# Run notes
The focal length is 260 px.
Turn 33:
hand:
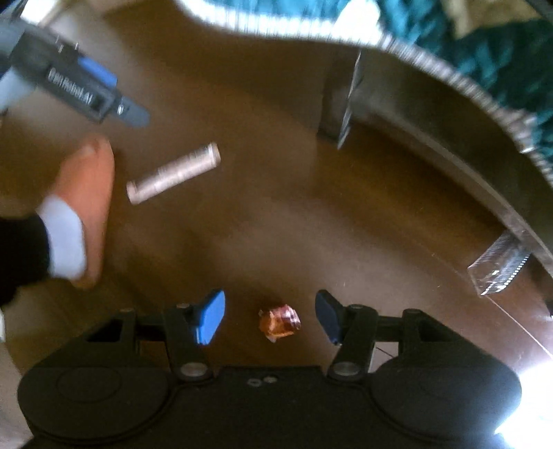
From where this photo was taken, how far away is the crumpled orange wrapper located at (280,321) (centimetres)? 26.5
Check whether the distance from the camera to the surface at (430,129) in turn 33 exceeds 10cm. Yep
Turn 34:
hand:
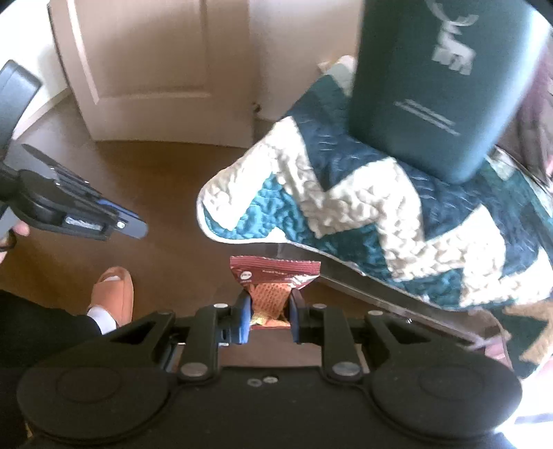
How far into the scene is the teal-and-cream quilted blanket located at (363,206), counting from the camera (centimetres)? 27.6
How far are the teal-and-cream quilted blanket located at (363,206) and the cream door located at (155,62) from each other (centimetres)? 75.3
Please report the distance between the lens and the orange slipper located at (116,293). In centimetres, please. 50.8
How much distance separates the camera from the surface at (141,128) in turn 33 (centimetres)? 36.0
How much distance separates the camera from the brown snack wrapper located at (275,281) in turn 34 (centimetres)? 13.2
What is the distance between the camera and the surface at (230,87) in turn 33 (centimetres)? 35.6
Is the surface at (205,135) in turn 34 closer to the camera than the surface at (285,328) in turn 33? Nope
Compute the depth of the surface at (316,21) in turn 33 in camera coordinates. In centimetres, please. 11.5
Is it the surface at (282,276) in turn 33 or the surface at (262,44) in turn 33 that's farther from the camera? surface at (262,44) in turn 33
